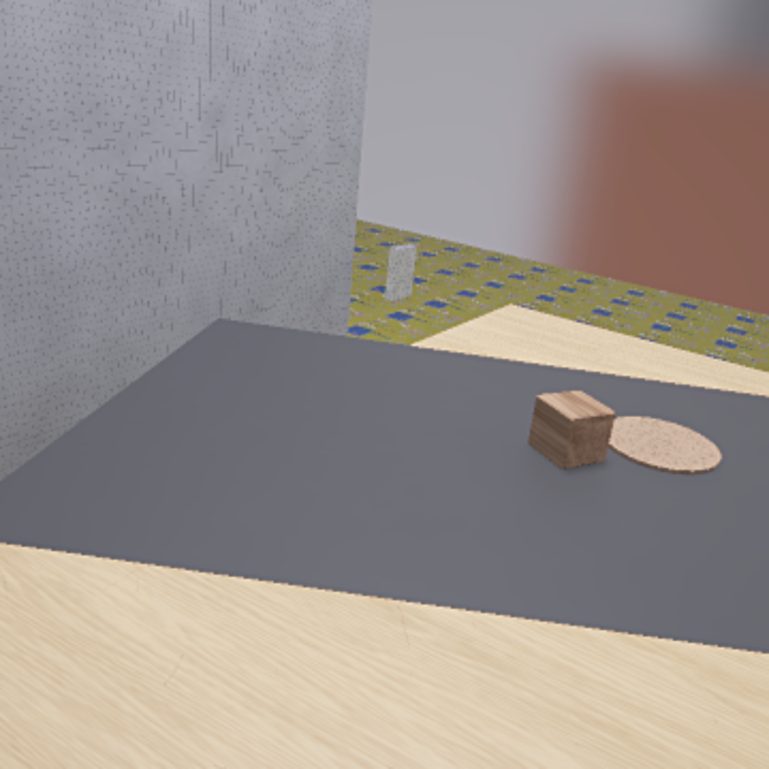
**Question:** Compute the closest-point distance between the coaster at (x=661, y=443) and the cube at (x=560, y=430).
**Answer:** about 0.8 in

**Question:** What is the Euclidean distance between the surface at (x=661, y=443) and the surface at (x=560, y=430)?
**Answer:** about 4.6 in

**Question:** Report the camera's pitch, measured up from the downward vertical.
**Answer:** about 68 degrees

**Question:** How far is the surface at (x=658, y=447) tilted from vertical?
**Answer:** about 90 degrees

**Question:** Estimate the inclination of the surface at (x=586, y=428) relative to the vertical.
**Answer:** about 1 degree

